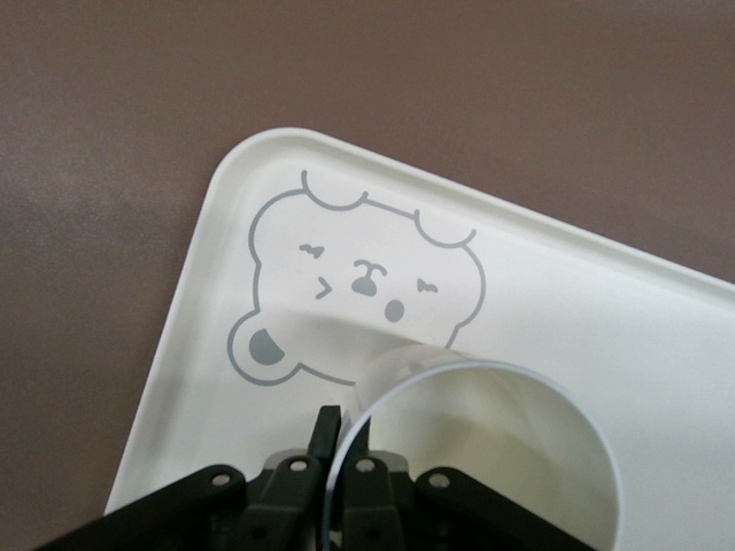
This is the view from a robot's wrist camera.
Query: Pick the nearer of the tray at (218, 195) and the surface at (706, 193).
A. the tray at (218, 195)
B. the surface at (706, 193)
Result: A. the tray at (218, 195)
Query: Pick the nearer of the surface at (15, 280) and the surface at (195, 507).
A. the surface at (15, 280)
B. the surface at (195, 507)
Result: B. the surface at (195, 507)
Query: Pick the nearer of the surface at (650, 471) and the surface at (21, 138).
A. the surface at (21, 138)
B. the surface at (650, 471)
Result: A. the surface at (21, 138)
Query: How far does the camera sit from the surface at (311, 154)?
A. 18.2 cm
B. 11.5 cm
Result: A. 18.2 cm
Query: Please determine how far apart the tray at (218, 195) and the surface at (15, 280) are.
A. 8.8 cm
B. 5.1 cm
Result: A. 8.8 cm
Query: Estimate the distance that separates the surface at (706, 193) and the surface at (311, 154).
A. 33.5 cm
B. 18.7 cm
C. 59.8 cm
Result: B. 18.7 cm
